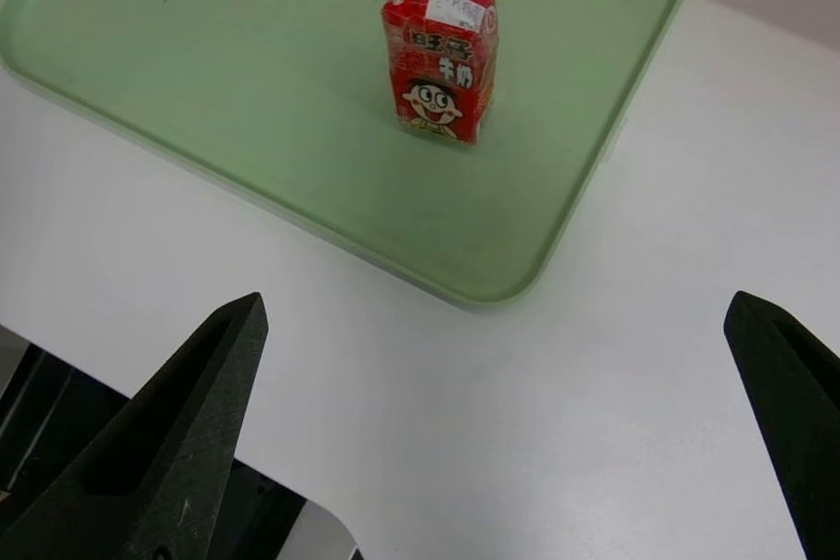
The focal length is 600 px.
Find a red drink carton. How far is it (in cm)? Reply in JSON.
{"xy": [443, 31], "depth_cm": 26.9}
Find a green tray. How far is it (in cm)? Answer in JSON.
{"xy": [240, 82], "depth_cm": 37.0}
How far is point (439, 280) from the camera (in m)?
0.351
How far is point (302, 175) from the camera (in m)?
0.362
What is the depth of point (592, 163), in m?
0.346
